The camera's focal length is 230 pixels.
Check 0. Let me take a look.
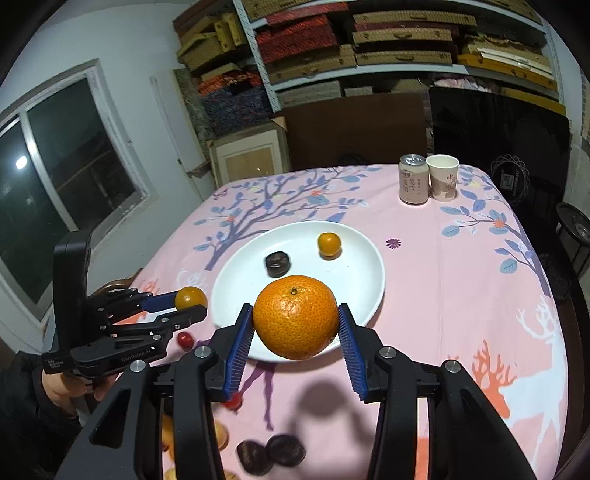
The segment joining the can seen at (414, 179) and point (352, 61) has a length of 99.8 centimeters.
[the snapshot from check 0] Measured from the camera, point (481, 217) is 32.5 centimeters away.
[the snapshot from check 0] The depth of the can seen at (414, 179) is 38.1 centimeters.
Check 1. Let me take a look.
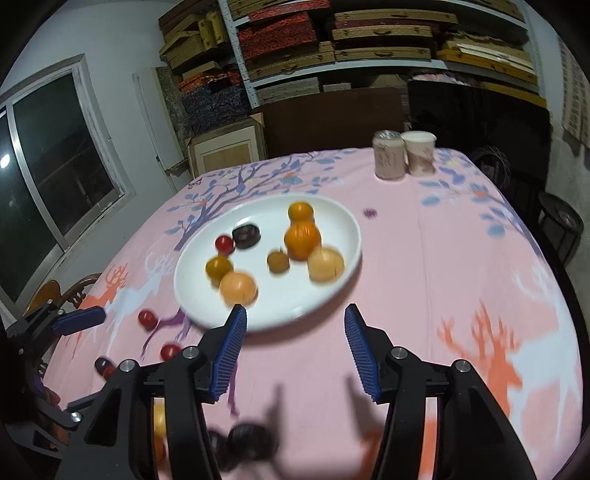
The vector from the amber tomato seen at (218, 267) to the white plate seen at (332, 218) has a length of 17.2 centimeters.
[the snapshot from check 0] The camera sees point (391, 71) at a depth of 83.9 centimeters.
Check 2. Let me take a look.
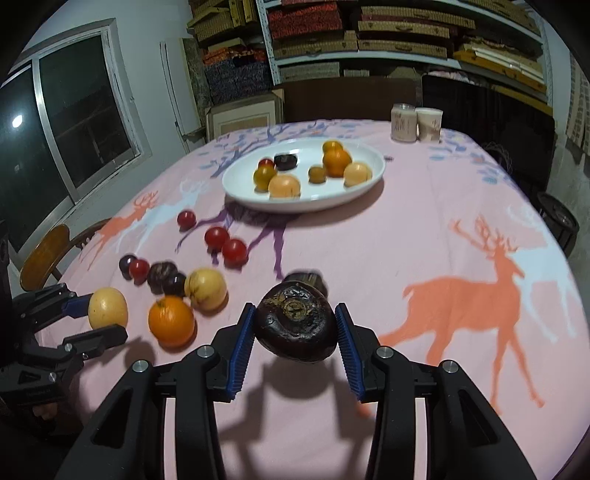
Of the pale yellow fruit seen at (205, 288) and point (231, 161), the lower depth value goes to the pale yellow fruit seen at (205, 288).
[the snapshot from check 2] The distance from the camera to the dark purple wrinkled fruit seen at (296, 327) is 10.3 centimeters.
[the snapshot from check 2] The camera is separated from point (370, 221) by 26.0 centimeters.
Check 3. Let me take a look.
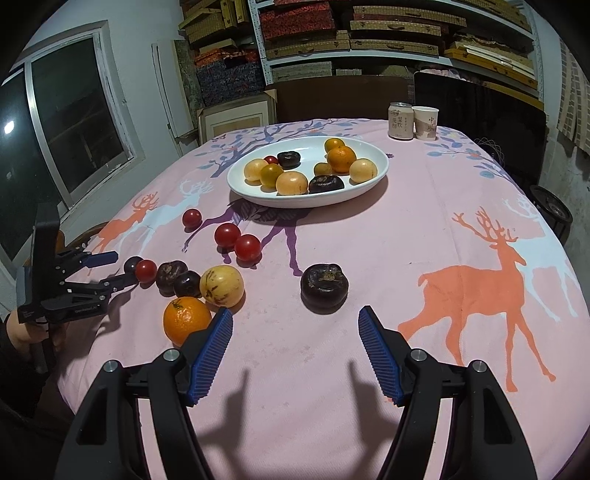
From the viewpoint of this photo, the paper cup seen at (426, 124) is 42.1 centimeters away.
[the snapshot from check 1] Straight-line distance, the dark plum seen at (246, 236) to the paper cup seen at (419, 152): 35.9 centimeters.
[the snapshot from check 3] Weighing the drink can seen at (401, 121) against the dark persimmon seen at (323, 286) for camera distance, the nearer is the dark persimmon.
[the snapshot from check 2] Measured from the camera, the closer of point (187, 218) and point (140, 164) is point (187, 218).
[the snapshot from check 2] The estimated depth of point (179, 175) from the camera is 48.3 centimeters.
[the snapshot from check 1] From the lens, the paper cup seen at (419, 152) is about 36.6 centimeters away.
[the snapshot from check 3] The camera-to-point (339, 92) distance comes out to 111.2 centimeters.
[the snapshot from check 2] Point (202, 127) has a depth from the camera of 150.2 centimeters.
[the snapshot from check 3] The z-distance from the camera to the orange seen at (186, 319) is 16.0 centimeters.
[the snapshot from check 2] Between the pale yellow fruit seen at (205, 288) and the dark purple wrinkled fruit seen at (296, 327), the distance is 11.3 centimeters.
